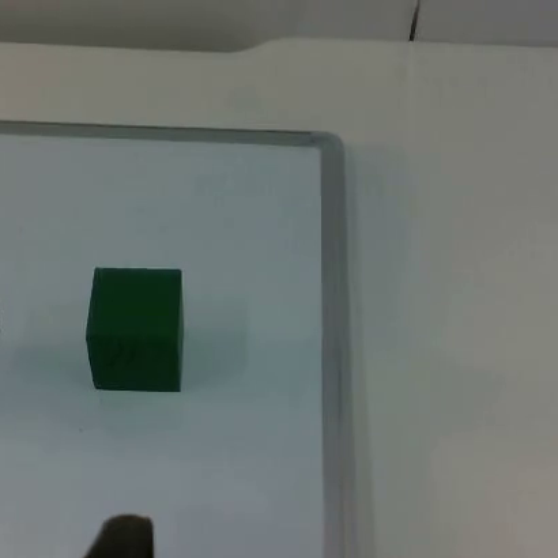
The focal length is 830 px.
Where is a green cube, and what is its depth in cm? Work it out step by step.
Location: (134, 334)
Edge pixels: (132, 389), (136, 268)
Span in the image = √((136 - 132)² + (389 - 268)²) = 121 px
Physical span ≈ 6.8 cm
Distance = focal length × physical span / span in the image = 830 × 6.8 / 121 = 46.6 cm
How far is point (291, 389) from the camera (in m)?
0.47
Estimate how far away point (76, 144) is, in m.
0.61
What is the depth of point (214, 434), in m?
0.45
